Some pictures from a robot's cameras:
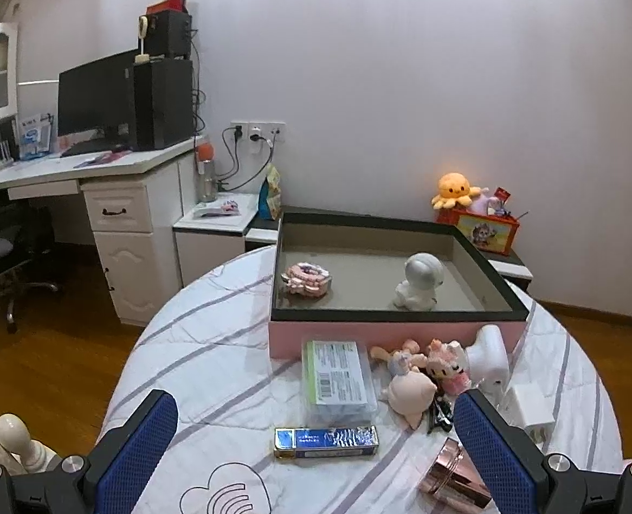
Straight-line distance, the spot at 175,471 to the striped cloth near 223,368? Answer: Approx. 0.114 m.
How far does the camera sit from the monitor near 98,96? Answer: Approx. 1.196 m.
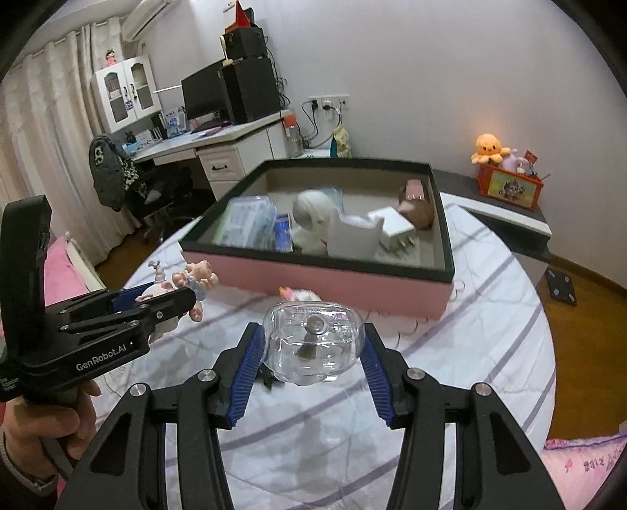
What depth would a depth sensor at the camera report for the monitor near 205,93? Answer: Approx. 1.206 m.
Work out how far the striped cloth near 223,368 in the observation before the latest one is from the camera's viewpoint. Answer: Approx. 0.293 m.
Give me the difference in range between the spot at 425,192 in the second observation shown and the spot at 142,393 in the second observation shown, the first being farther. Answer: Approx. 0.211 m.
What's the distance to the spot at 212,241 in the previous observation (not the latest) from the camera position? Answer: Approx. 1.250 m.
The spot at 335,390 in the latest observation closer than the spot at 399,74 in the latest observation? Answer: Yes.
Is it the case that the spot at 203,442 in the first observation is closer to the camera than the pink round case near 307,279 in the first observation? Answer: Yes.
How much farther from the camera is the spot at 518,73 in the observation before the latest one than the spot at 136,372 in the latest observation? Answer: 0.939 m.
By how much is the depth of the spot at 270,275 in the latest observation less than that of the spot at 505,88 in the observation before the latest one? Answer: 0.955 m.
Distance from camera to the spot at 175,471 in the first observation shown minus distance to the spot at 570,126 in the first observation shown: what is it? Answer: Approx. -0.989 m.
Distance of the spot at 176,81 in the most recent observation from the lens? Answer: Approx. 1.379 m.
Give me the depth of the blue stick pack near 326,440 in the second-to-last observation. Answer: Approx. 0.222 m.
